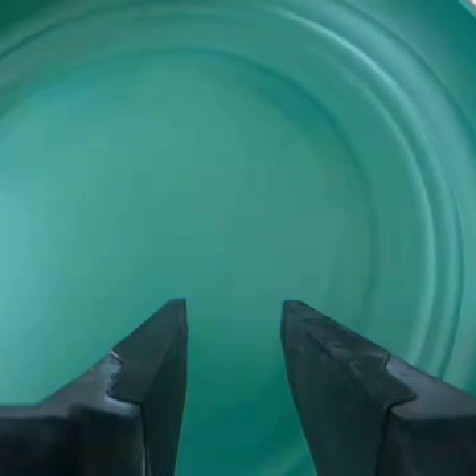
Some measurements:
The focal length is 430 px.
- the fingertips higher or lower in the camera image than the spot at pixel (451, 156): Lower
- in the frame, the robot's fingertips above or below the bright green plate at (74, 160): Below
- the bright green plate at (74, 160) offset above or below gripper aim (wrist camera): 28 mm up
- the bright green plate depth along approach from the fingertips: 76 mm
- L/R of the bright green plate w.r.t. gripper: Left
